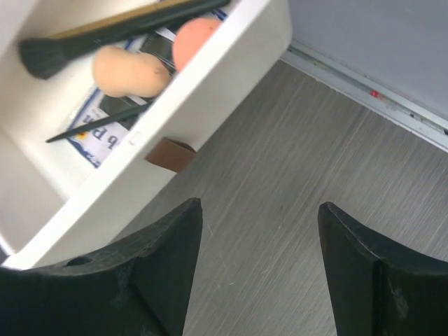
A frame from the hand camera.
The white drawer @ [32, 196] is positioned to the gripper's left.
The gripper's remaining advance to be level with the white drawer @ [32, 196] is 6.2 cm.
